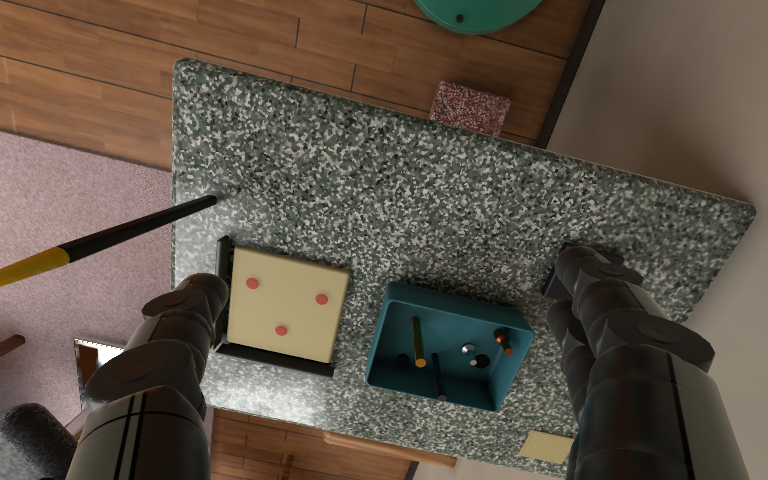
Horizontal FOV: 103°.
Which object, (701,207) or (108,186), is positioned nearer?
(701,207)

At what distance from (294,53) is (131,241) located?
102.9 centimetres

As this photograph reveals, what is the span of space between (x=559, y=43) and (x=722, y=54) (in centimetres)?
60.7

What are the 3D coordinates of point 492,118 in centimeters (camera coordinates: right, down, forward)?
(37.0, -41.4, 105.0)

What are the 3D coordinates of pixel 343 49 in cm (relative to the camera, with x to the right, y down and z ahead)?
(-14.0, -65.9, 106.5)

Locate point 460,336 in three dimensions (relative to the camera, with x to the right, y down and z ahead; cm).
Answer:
(12.7, 16.0, 51.2)

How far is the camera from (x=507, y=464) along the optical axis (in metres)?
0.612

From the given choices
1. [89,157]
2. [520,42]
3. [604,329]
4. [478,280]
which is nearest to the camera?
[604,329]

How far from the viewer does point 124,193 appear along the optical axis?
1236mm

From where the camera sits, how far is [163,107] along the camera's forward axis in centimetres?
114.4

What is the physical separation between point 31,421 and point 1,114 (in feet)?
3.675

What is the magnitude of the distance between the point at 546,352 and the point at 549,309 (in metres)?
0.475

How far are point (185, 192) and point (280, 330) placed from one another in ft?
0.836

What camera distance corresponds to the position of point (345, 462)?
173.4cm

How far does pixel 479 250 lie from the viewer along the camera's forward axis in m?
0.465

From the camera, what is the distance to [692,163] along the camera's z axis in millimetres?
545

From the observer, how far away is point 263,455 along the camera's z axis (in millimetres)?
1735

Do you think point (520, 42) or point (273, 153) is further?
point (520, 42)

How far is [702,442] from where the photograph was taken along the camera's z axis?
4.2cm

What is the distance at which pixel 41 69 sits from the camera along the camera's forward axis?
3.653ft

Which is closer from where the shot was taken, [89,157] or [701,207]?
[701,207]

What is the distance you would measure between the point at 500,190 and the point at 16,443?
155.0 centimetres

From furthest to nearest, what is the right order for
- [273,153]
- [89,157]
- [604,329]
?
[89,157] → [273,153] → [604,329]
